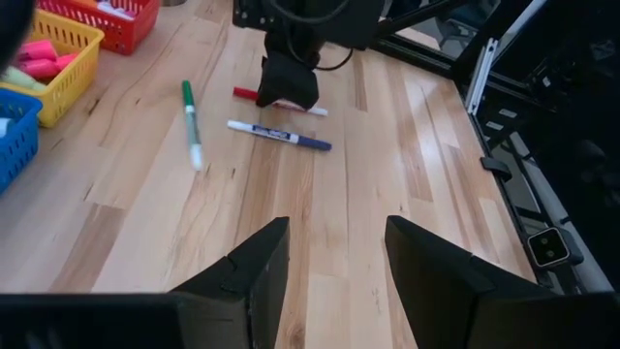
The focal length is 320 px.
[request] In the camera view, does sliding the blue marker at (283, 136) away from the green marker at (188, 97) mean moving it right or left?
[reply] Right
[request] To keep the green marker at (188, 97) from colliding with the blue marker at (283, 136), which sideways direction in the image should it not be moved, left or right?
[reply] Right
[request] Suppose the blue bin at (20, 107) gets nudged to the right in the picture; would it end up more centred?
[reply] Yes
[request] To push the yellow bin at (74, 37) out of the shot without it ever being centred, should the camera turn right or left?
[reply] Right
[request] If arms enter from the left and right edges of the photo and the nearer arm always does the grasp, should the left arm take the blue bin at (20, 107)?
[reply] Yes
